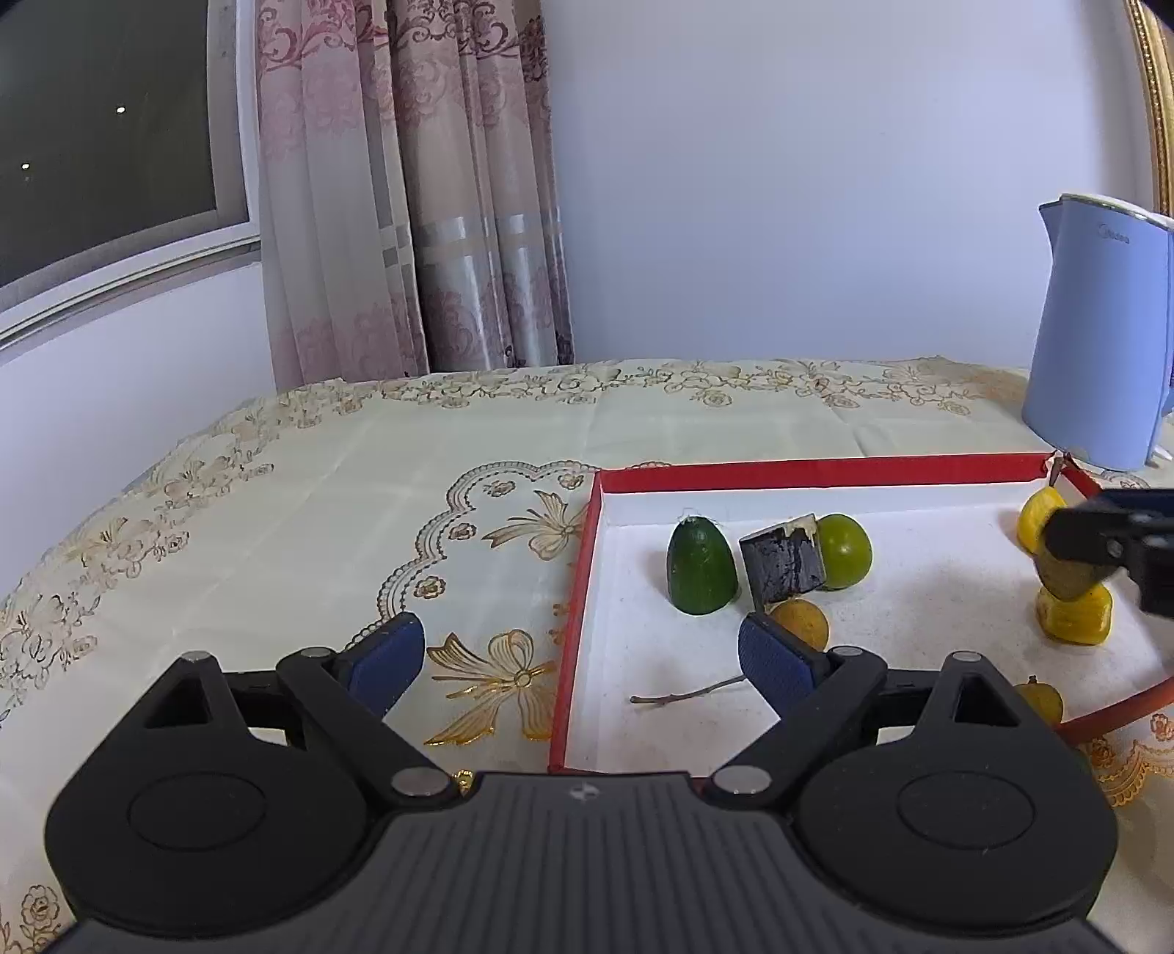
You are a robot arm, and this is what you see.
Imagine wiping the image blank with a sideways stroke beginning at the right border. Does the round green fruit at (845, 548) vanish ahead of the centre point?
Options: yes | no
yes
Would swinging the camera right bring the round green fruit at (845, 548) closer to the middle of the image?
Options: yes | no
yes
